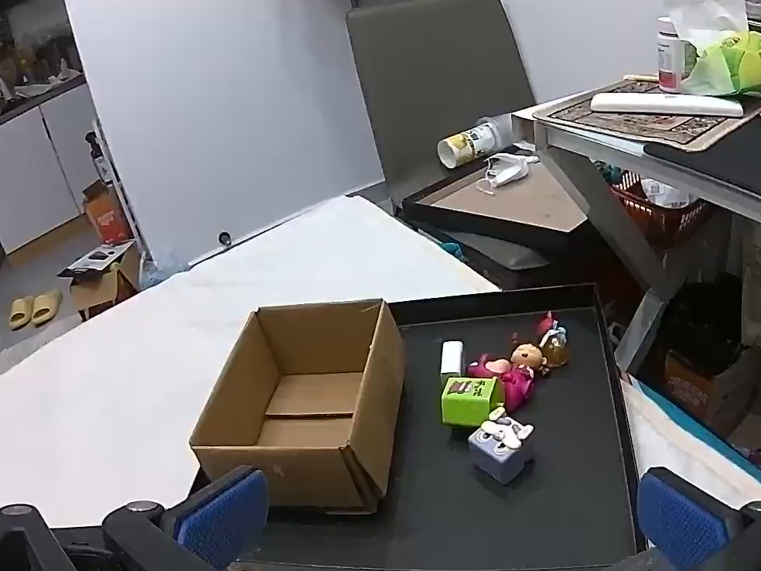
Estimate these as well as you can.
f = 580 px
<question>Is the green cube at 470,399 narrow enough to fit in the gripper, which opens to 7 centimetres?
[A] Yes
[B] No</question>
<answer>[A] Yes</answer>
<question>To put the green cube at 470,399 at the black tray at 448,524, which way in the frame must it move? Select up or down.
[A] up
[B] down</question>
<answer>[B] down</answer>
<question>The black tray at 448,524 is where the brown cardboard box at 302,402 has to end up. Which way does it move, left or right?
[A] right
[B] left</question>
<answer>[A] right</answer>
